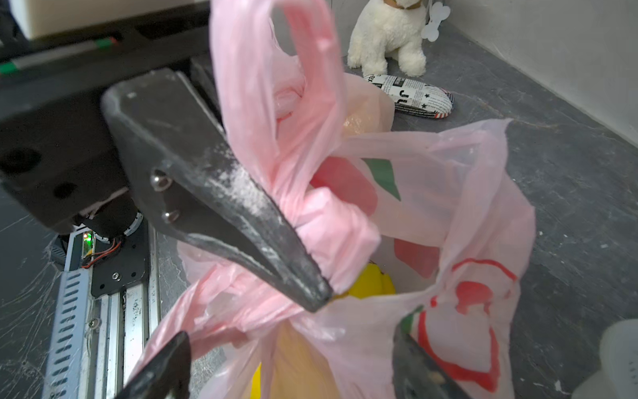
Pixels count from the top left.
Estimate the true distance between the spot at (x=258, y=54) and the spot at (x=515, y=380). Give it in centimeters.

35.8 centimeters

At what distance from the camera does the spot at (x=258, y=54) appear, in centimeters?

5.7 centimeters

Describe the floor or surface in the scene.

It is a dark grey surface with faint lighter, marble-like streaks.

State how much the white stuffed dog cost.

The photo doesn't show what the stuffed dog cost, so I can't tell.

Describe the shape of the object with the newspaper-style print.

It is elongated with rounded ends.

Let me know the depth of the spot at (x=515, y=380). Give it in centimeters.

28.3 centimeters

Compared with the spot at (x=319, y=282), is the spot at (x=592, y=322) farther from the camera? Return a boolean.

true

